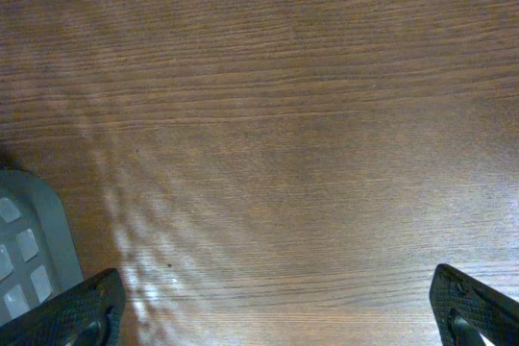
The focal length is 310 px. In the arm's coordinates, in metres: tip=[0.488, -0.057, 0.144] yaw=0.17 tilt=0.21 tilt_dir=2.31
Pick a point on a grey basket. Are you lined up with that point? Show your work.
Grey basket: pixel (25, 265)
Going straight down, the gripper lands at: (301, 163)
Gap right in the image ≈ -0.192 m
Gap up in the image ≈ -0.068 m
Image right, in the arm's axes = (cos(yaw), sin(yaw)) = (cos(0.17), sin(0.17)) = (0.986, 0.169)
Image up, in the arm's axes = (-sin(yaw), cos(yaw)) = (-0.169, 0.986)
Move = gap right * image right + gap up * image up = -0.192 * (0.986, 0.169) + (-0.068) * (-0.169, 0.986) = (-0.178, -0.099) m
Target = tip + move = (0.488, -0.057) + (-0.178, -0.099) = (0.310, -0.156) m
Distance to move = sqrt((-0.178)^2 + (-0.099)^2) = 0.204 m
Lined up (within 0.02 m)? 0.204 >= 0.02, so no
